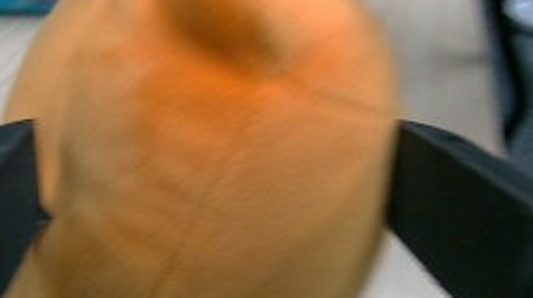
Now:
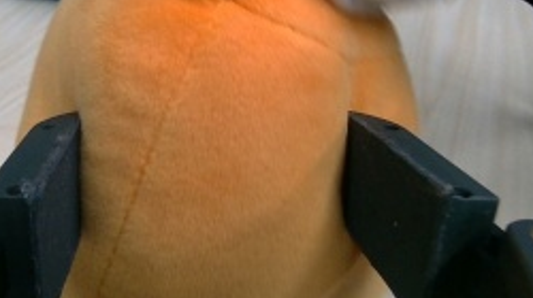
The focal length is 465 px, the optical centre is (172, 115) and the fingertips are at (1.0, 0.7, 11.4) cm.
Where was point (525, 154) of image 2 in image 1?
[465, 91]
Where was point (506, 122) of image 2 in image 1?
[444, 62]
